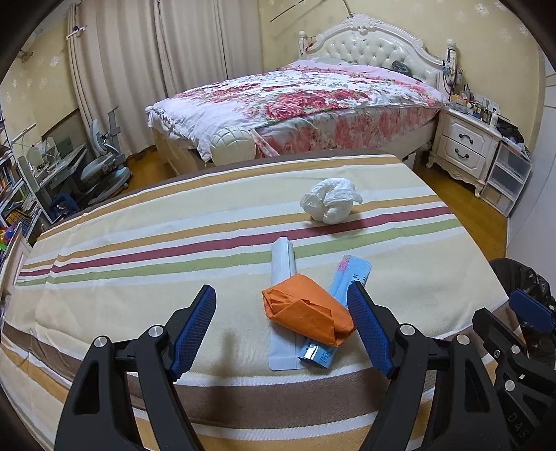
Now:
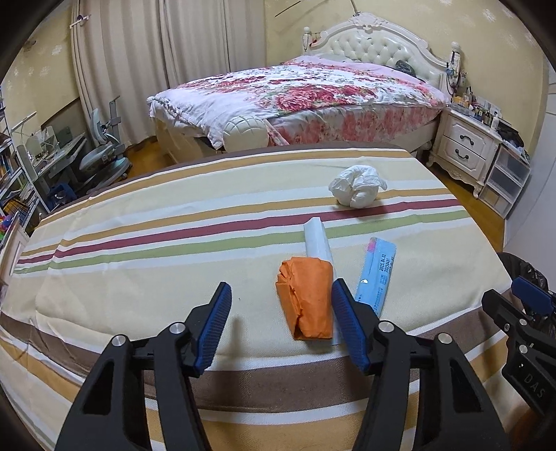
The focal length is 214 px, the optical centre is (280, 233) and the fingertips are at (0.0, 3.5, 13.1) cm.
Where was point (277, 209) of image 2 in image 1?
[249, 228]
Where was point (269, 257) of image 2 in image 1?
[240, 277]
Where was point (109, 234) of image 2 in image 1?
[99, 251]
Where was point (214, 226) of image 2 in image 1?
[190, 246]
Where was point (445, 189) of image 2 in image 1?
[434, 196]
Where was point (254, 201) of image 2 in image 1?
[228, 219]
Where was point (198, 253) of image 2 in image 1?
[174, 272]
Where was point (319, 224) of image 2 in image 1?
[286, 244]
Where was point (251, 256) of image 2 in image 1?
[221, 277]
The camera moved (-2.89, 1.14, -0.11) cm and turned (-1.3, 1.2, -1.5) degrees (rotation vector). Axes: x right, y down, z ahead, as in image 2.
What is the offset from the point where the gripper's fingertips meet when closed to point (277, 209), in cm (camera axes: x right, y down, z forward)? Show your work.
Match in image 1: (249, 228)
Lens distortion: small
With the camera's turn undone = (249, 228) rotated by (1.3, -1.2, 1.5) degrees = (245, 222)
Shift in x = 245 − 277 = -32 px
Pixels from centre = 245 − 280 = -35 px
Depth = (focal length × move right − pixels from centre × move ahead) / shift = (214 × (-2.89) − (-35) × (-0.11)) / (-32) = (-618.46 − 3.85) / (-32) = -622.31 / (-32) = 19.4 cm
Right of the camera = (x − centre x) × depth / focal length = (277 − 280) × 19.4 / 214 = -0.3 cm
Down from the camera = (y − centre y) × depth / focal length = (209 − 233) × 19.4 / 214 = -2.2 cm
From the fingertips = (right, down, depth) − fingertips = (-0.3, -2.2, 19.4) − (0.0, 3.5, 13.1) = (-0.3, -5.7, 6.3) cm
Between the fingers? no
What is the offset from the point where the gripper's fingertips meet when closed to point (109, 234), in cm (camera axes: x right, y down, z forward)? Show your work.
Match in image 1: (99, 251)
Lens distortion: too large to triangulate
Depth by eye ≈ 18.9 cm
Right of the camera ≈ -19.9 cm
Down from the camera ≈ 0.1 cm
From the fingertips = (right, down, depth) − fingertips = (-19.9, 0.1, 18.9) − (0.0, 3.5, 13.1) = (-19.9, -3.4, 5.8) cm
Between the fingers? no
